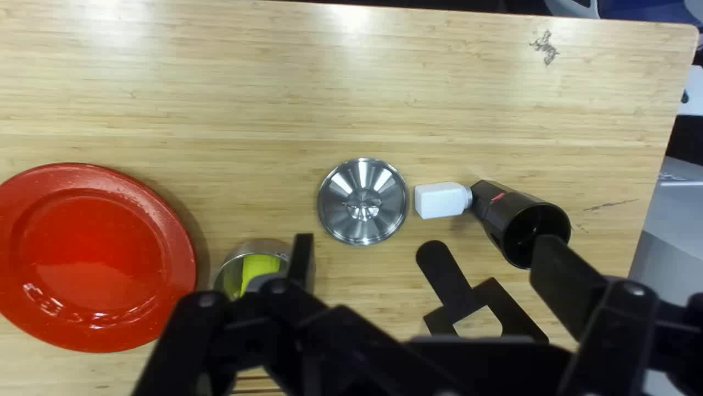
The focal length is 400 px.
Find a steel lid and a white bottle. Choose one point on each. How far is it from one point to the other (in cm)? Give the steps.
Steel lid: at (362, 202), depth ≈ 51.8 cm
White bottle: at (441, 199), depth ≈ 49.9 cm
Difference in the image plane ≈ 9.7 cm
Depth difference = 51.8 − 49.9 = 1.9 cm
Distance = √(difference in the image plane² + depth difference²) = √(9.7² + 1.9²) = 9.9 cm
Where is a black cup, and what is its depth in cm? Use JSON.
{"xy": [505, 214], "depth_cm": 43.7}
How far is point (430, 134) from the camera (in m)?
0.51
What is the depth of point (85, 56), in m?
0.43
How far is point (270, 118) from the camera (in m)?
0.47
